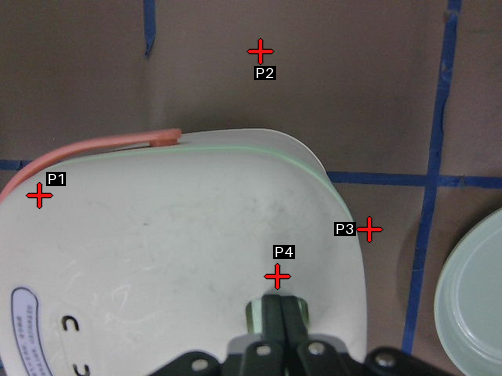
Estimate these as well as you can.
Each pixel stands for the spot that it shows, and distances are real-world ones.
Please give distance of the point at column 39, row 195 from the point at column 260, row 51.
About 209 millimetres
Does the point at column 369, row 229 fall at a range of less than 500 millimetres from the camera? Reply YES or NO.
YES
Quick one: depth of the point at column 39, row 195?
About 157 millimetres
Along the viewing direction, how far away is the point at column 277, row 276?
About 148 millimetres
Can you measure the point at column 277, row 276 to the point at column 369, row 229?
About 204 millimetres
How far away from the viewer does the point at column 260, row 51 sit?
About 301 millimetres
